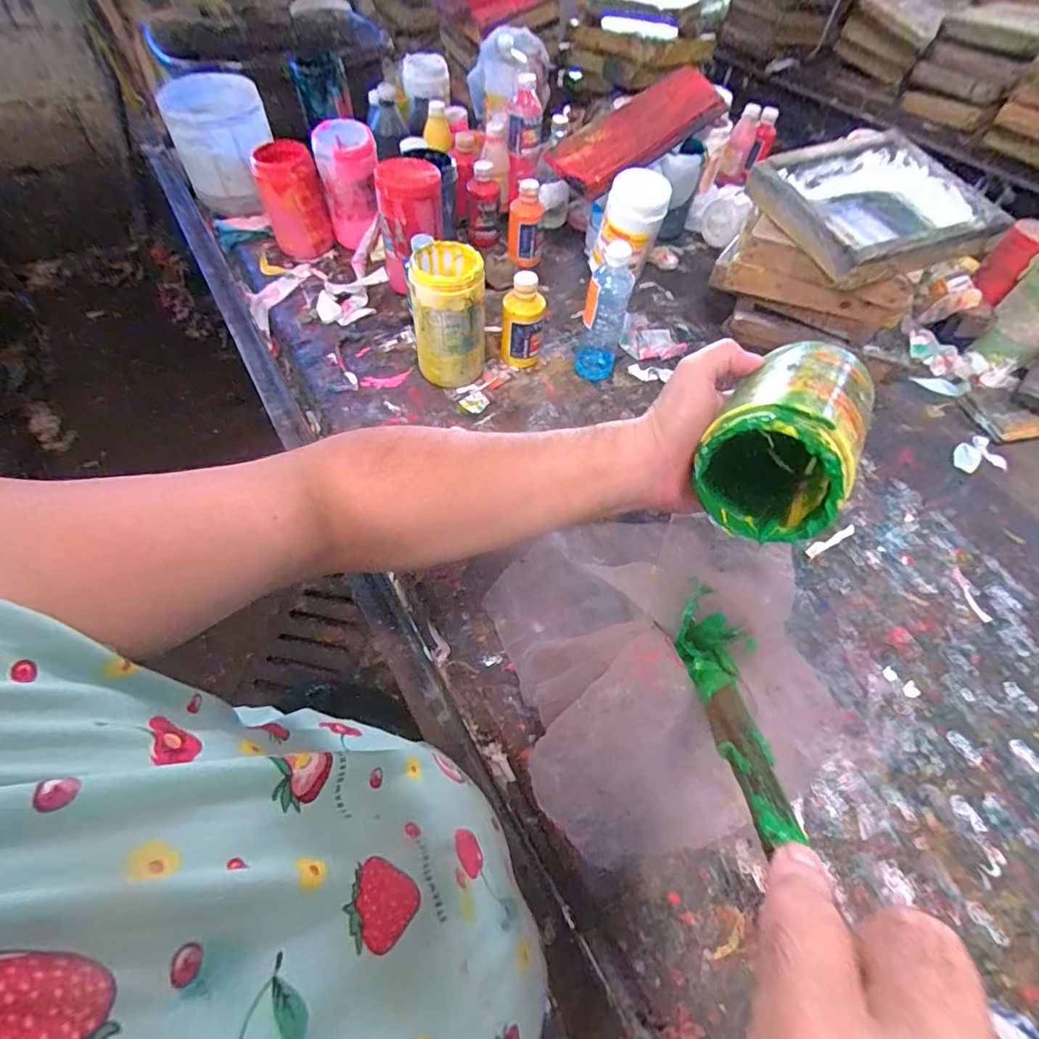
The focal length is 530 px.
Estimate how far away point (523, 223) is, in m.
0.87
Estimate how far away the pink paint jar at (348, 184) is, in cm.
87.3
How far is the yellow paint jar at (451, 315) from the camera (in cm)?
71.7
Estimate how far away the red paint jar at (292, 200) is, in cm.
87.5
